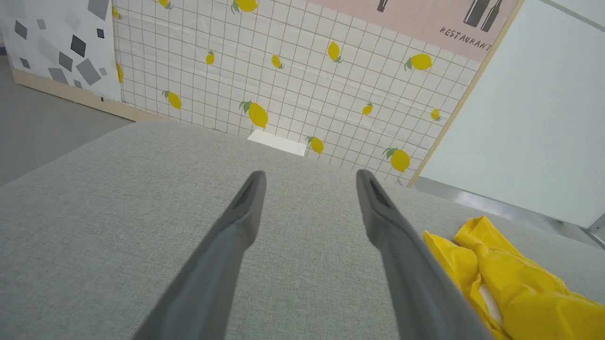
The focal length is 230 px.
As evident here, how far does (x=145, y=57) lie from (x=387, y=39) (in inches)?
33.80

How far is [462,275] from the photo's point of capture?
0.224 meters

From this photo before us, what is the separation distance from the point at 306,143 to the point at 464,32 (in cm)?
62.8

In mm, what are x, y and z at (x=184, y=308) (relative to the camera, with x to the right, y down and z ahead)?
(-28, 35, 53)

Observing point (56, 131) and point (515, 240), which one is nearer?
point (515, 240)

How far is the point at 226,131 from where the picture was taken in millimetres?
937

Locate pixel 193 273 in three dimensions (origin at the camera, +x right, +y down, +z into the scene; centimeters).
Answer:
(-2.9, 3.0, 6.0)

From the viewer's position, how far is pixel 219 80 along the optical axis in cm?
84.5

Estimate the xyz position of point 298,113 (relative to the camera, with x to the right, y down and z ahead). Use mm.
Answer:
(-13, -182, 873)

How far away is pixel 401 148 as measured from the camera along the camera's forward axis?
0.895 meters

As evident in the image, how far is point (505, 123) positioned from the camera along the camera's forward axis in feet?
3.189

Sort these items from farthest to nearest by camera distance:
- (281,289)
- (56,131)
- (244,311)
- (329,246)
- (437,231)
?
(56,131), (437,231), (329,246), (281,289), (244,311)

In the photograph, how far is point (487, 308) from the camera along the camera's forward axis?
19.7 cm

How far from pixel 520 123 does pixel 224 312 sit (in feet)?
4.379

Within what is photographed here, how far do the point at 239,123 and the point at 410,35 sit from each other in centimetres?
67.2

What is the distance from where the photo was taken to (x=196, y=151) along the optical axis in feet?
1.088

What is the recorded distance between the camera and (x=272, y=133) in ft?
3.045

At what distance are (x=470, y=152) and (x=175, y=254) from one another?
1246mm

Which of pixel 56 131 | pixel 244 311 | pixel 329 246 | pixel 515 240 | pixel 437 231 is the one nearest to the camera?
pixel 244 311

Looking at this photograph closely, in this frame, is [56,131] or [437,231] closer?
[437,231]

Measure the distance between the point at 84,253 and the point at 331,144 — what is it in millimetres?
814

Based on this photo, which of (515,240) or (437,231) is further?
(515,240)

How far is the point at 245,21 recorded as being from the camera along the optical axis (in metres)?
0.739
